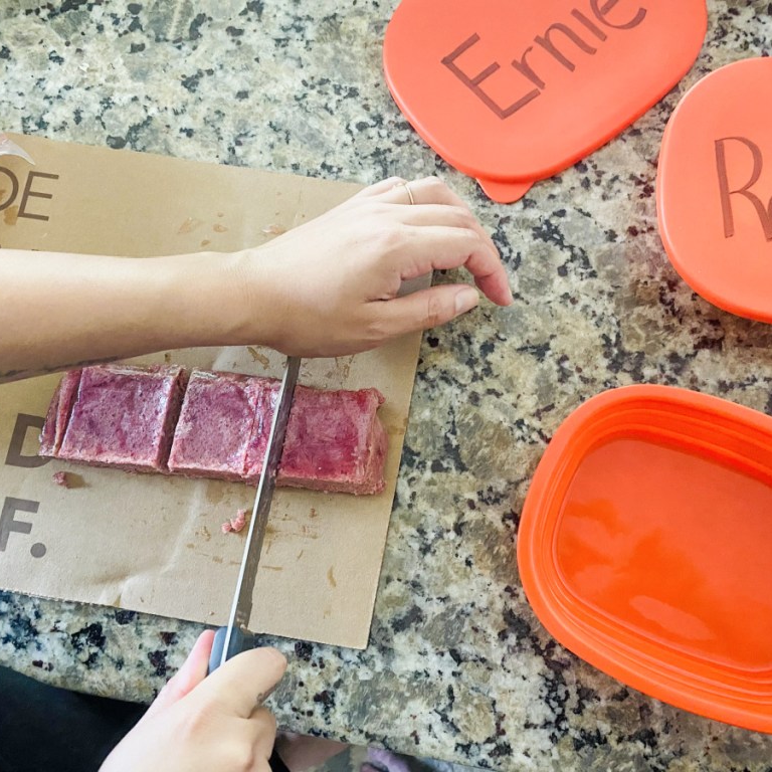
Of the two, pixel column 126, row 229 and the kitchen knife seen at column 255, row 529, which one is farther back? I think pixel column 126, row 229.
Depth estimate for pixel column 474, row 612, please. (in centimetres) Roughly 56.3 cm from the viewpoint.
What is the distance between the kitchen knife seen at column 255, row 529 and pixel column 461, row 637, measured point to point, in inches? Approximately 5.5 in.
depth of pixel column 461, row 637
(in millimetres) Estimated at 561 mm.
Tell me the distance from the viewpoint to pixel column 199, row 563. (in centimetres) It's 56.9 cm away.
